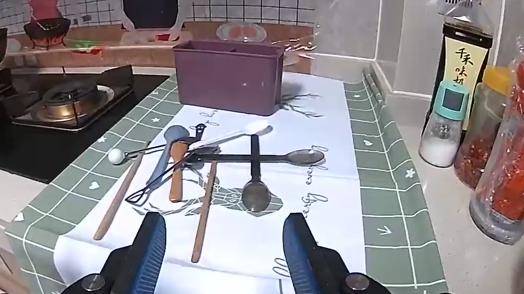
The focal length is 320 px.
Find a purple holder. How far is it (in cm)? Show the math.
Pixel: (218, 74)
Endpoints: (176, 72), (281, 81)
Size in the image = sqrt((281 - 176)^2 + (81 - 72)^2) = 105 px
True size ≈ 18.7 cm
Depth = focal length * true size / size in the image = 320 * 18.7 / 105 = 57.0 cm
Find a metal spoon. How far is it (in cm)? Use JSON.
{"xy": [255, 192], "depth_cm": 36.9}
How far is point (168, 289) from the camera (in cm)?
25.2
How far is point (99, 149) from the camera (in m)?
0.46
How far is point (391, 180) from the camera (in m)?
0.37
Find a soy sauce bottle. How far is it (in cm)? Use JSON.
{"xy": [467, 36], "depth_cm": 34.5}
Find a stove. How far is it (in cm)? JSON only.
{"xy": [29, 126], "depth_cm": 53.6}
